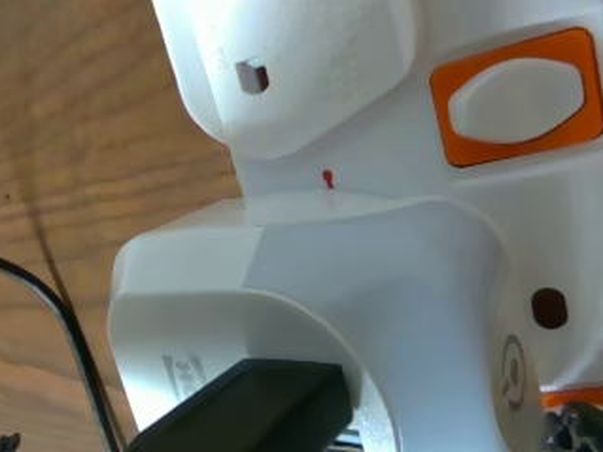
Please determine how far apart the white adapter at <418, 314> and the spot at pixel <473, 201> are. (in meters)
0.029 meters or so.
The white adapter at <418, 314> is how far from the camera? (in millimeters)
Roughly 73 millimeters from the viewpoint.
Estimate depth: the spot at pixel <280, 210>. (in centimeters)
The camera is 9.8 centimeters from the spot at pixel <280, 210>.
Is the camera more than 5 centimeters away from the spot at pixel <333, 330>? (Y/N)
Y
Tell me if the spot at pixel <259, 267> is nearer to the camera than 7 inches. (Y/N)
Y
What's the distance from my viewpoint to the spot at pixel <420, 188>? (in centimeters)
I'd estimate 10.0 centimeters.
